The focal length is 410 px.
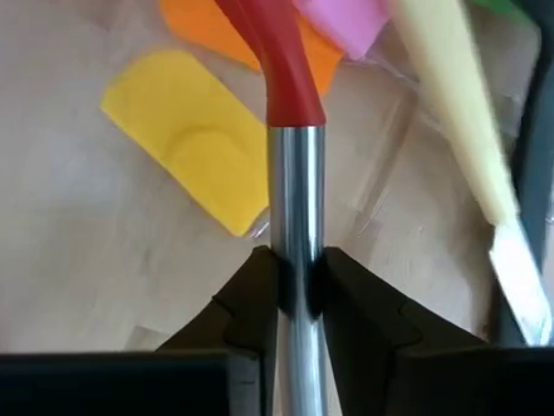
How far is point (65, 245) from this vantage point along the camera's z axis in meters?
0.125

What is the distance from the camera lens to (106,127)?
0.125 meters

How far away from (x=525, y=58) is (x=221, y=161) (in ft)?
0.423

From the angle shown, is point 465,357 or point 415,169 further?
point 415,169

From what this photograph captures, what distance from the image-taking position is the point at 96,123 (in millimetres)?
124

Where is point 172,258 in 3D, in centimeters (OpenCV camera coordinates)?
(-3.4, 1.7, 13.4)

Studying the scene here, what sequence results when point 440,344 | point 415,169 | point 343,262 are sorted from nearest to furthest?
point 440,344, point 343,262, point 415,169

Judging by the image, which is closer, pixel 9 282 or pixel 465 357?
pixel 465 357

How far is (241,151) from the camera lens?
0.423 feet

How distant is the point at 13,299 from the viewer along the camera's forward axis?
123 mm

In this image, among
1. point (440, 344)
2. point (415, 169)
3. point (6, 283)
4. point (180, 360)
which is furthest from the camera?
point (415, 169)

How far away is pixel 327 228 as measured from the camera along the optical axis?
14.6 centimetres

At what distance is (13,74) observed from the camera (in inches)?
4.59

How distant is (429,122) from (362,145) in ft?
0.095

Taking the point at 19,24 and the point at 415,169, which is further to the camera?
the point at 415,169

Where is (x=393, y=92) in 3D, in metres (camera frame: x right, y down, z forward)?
(0.042, -0.042, 0.147)

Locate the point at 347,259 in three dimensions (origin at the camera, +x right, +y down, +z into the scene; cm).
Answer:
(1.7, 1.2, 9.9)

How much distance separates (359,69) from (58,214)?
110 mm

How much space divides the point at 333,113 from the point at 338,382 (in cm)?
8.8

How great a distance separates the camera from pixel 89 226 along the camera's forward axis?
4.98 inches

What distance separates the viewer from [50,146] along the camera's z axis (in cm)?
12.1

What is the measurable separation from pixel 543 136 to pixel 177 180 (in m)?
0.135
